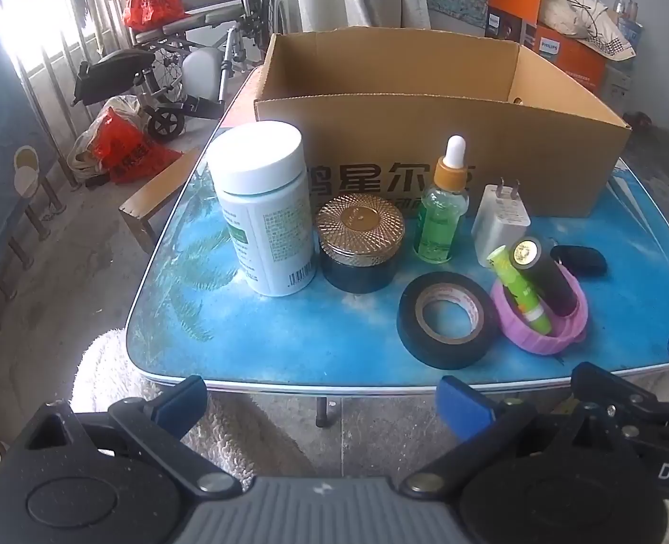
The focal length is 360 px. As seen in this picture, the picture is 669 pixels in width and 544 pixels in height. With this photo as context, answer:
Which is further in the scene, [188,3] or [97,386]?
[188,3]

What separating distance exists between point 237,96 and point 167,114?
1.116m

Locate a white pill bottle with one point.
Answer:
(266, 210)

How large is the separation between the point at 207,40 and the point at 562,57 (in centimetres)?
155.0

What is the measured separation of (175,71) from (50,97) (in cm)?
65.4

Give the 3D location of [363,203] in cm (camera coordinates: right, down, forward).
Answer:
(2.0, -4.7, 24.0)

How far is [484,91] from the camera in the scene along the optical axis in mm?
389

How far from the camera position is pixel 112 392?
0.211 metres

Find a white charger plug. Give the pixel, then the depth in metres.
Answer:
(501, 222), 0.227 metres

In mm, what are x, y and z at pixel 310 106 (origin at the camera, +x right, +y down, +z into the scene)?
(-14, -104, 206)

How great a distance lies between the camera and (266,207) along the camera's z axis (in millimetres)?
184

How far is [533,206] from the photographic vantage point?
270 millimetres

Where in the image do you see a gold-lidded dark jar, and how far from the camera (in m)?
(360, 243), 0.219 m

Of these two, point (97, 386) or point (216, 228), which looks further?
point (216, 228)

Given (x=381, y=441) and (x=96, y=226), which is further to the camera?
(x=96, y=226)

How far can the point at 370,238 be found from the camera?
22.1cm

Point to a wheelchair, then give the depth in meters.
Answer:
(185,67), 0.963 meters

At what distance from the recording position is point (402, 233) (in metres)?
0.226

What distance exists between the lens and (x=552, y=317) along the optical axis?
0.217m

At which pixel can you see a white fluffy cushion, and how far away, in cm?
(114, 376), 21.9 cm

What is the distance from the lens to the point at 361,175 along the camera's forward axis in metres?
0.251

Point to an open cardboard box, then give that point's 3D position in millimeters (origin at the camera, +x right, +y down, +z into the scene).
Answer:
(437, 129), at (69, -96, 218)

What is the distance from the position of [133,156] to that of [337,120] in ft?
4.054
